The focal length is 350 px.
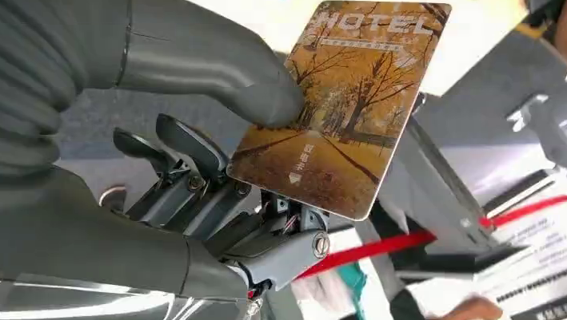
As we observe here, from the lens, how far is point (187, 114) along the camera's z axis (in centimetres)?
148.0

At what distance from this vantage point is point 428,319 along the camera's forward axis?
6.812 ft

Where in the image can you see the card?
[342,104]

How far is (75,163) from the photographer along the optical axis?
4.720ft

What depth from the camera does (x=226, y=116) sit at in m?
1.586

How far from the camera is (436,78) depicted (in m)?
0.534
